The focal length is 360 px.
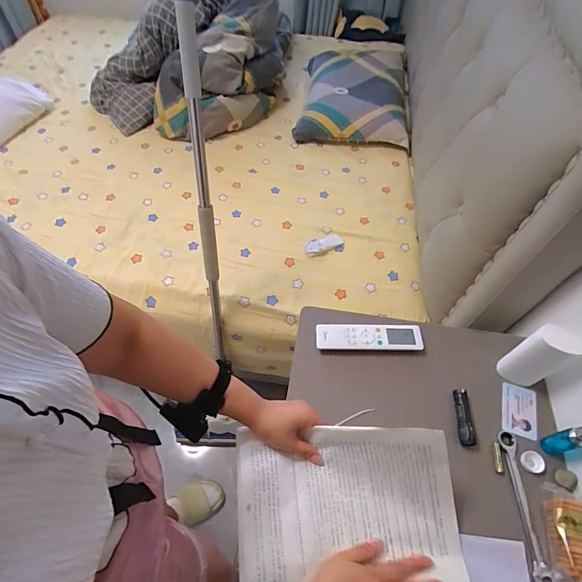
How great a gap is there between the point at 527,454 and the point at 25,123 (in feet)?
5.698

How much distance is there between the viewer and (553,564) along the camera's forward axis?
18.98 inches

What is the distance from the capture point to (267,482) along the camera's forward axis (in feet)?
1.664

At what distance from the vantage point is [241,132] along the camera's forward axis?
1.273 m

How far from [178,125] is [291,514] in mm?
1195

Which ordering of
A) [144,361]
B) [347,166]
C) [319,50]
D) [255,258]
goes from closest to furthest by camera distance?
[144,361] → [255,258] → [347,166] → [319,50]

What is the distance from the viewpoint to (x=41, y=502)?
237 mm

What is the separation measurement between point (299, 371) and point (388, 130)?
910mm

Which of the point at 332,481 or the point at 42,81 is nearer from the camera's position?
the point at 332,481

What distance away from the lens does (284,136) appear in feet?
4.233

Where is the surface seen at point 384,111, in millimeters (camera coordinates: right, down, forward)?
(333, -641, 1271)

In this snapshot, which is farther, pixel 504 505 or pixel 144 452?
pixel 144 452

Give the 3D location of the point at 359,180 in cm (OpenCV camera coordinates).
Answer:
(23.0, -37.2, 119.3)

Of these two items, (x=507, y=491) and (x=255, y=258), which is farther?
(x=255, y=258)

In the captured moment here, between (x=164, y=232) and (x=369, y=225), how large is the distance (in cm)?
62.7

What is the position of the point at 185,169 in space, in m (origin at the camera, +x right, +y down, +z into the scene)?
(-0.355, -0.409, 1.194)

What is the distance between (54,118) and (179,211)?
0.697m

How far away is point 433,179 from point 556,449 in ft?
2.166

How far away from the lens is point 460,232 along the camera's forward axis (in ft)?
2.624

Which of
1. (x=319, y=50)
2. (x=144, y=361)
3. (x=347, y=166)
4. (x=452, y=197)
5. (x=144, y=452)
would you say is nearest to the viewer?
(x=144, y=361)

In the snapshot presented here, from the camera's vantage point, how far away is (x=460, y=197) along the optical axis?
30.24 inches

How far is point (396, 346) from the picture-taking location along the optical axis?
2.139 feet

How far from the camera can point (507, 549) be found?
489mm
